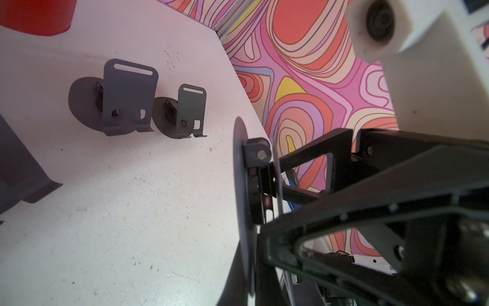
Give me the fingertip distance to the grey sheet-metal phone stand seen at (187, 123).
1. 430 millimetres 2. 246 millimetres 3. 141 millimetres
2
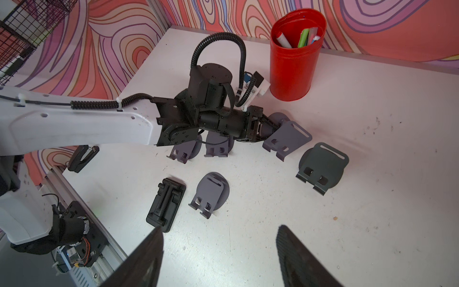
Give me the fingertip distance to the red cup seen at (294, 62).
1. 349 millimetres 2. 220 millimetres
1
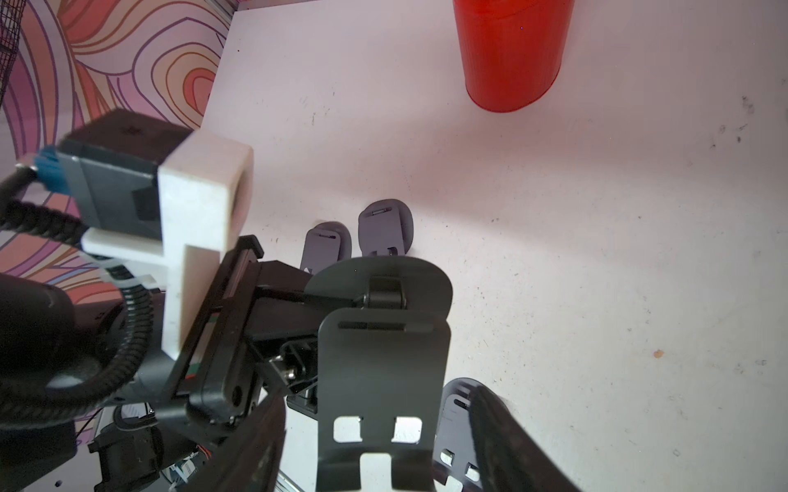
Give me the fingertip distance to the red pen cup seen at (513, 33).
1. 294 millimetres 2. 474 millimetres 3. 763 millimetres 4. 1228 millimetres
1
